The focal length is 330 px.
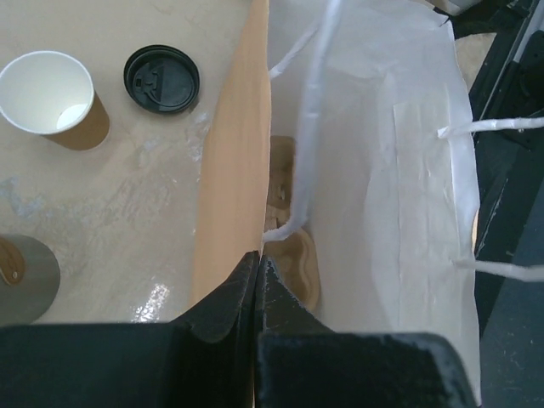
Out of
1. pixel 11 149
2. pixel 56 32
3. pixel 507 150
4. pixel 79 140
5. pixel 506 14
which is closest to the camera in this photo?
pixel 506 14

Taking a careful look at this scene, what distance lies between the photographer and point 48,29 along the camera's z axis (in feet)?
1.387

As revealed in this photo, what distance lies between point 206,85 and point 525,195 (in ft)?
1.578

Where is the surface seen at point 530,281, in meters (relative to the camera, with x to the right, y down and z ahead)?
(0.354, 0.105, 0.457)

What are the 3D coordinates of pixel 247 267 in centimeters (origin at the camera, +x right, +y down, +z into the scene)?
(-1.1, 2.2, 12.2)

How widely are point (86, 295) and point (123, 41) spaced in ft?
1.072

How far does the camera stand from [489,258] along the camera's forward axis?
454 millimetres

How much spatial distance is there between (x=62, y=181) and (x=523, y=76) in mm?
671

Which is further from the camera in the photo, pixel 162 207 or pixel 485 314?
pixel 485 314

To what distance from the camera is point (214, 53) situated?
451mm

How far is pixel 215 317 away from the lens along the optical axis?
3.14 inches

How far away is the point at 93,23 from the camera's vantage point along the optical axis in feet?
1.420

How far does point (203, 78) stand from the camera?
0.443 meters

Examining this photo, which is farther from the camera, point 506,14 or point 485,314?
point 485,314

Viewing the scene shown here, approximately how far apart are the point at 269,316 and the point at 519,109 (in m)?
0.589

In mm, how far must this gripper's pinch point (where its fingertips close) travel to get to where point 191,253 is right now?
274

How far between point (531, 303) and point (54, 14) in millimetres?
747

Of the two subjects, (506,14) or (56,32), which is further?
(56,32)

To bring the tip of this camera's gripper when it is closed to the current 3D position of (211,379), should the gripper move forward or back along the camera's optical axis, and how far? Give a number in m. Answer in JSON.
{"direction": "back", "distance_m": 0.097}

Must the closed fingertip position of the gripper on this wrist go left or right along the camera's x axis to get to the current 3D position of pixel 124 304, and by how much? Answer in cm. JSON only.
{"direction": "left", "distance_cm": 17.0}

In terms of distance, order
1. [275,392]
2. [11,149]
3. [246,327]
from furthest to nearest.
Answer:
1. [11,149]
2. [246,327]
3. [275,392]

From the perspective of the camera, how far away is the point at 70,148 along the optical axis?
388 millimetres

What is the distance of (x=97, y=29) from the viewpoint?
0.432m

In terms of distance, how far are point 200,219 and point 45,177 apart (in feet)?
0.631

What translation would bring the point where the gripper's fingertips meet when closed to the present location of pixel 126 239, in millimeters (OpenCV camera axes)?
(-173, 15, 246)

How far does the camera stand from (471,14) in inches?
9.71

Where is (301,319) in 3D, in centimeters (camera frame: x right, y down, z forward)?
(0.6, 2.7, 7.9)
